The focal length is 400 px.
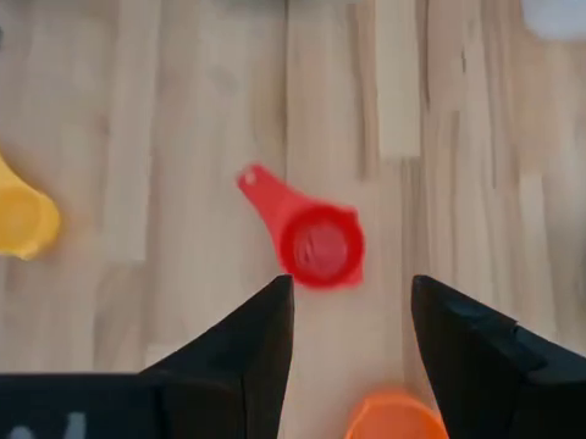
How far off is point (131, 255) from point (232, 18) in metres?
0.275

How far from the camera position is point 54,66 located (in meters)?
0.446

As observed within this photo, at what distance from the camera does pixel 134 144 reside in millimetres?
423

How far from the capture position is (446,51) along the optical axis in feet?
1.345

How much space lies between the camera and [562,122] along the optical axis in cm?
38.7

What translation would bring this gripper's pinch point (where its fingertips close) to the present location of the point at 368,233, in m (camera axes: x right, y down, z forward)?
(0.057, -0.005, 0.278)

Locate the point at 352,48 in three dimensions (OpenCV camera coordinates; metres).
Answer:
(0.064, -0.184, 0.419)

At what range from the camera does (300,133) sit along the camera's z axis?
40.9cm

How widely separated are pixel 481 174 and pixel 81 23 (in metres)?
0.463

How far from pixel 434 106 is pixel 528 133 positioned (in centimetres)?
10.0

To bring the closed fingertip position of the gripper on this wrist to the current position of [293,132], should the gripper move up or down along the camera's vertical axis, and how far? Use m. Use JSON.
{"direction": "up", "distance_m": 0.109}

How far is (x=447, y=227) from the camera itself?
1.249 feet

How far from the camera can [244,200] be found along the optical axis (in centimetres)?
40.3

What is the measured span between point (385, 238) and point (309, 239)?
75 mm

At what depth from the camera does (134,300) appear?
397 millimetres

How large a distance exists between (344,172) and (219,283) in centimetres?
16.7

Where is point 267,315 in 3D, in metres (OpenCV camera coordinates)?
(-0.005, 0.019, 0.077)

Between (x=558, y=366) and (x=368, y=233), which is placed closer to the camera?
(x=558, y=366)

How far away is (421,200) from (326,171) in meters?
0.100

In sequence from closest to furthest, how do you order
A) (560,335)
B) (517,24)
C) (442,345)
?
1. (442,345)
2. (560,335)
3. (517,24)

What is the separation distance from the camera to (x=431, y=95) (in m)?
0.404

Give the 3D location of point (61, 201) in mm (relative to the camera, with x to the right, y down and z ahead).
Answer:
(-237, -18, 420)

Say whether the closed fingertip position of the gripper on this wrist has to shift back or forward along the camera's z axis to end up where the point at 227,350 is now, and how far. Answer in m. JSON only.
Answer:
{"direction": "back", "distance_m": 0.044}

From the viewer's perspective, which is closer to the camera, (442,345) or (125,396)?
(125,396)

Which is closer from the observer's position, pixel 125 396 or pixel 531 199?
pixel 125 396

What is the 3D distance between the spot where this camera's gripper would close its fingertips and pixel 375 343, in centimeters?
28.6

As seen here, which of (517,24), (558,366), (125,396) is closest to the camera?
(125,396)
